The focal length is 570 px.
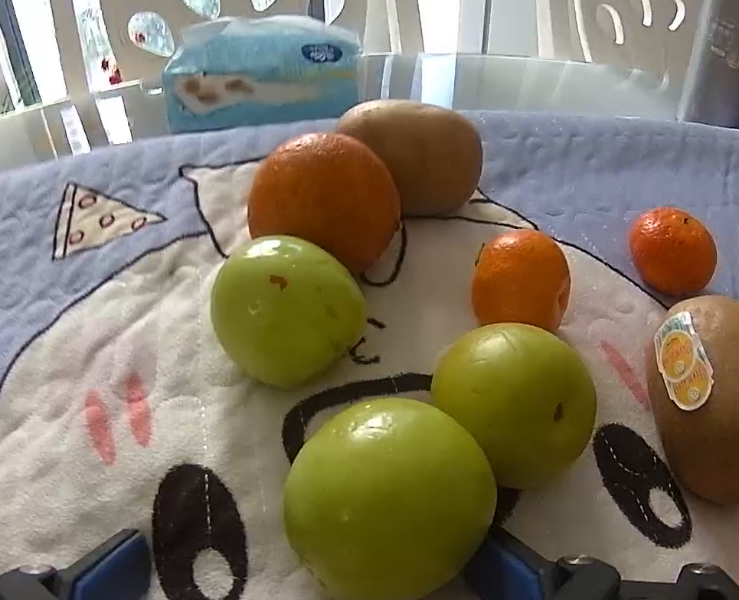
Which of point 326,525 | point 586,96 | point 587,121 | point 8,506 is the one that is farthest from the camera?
point 586,96

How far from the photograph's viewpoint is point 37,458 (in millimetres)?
152

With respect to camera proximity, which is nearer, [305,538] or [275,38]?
[305,538]

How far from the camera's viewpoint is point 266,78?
0.35 metres

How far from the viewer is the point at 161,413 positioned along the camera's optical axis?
0.17 meters

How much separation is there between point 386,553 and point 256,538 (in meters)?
0.04

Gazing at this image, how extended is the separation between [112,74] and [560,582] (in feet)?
1.88

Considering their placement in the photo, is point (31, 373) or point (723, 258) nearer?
point (31, 373)

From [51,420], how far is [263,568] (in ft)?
0.29

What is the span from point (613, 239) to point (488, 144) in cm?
8.9

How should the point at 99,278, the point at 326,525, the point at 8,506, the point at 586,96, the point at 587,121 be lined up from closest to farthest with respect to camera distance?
the point at 326,525 < the point at 8,506 < the point at 99,278 < the point at 587,121 < the point at 586,96

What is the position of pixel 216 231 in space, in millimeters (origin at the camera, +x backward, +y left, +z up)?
(-240, 65, 31)

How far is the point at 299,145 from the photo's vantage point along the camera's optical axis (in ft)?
0.66

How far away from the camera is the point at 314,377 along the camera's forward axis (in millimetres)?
173

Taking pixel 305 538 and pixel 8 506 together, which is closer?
pixel 305 538

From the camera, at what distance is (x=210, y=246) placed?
23.2cm

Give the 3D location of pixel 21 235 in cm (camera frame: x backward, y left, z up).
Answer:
(-23.7, 16.5, 3.7)

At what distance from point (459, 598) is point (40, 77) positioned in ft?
6.19

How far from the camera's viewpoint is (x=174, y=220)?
24.2 cm

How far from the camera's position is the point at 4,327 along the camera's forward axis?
0.20 m

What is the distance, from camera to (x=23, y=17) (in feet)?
4.49

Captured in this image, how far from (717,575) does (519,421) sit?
0.06 meters

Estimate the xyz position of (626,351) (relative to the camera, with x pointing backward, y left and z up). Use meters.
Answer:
(-0.199, -0.097, -0.016)
